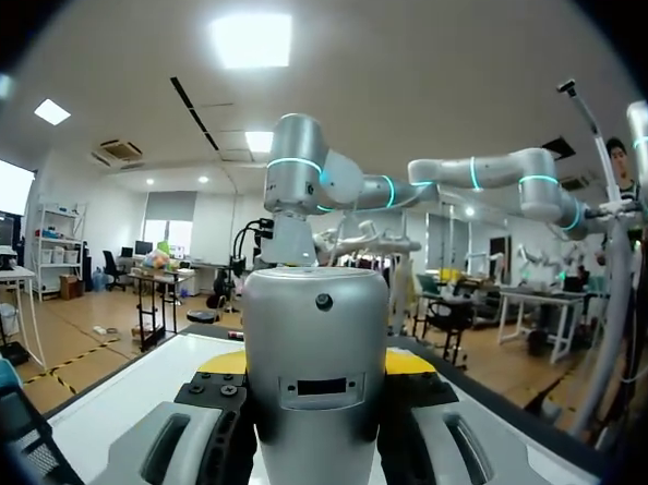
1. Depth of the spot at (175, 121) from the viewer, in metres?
2.20 m
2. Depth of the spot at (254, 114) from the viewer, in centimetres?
236 cm
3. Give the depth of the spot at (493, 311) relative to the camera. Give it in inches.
137 in
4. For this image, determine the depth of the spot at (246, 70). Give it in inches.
62 in
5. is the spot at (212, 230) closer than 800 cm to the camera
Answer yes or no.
Yes
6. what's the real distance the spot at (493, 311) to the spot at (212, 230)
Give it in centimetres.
597 cm
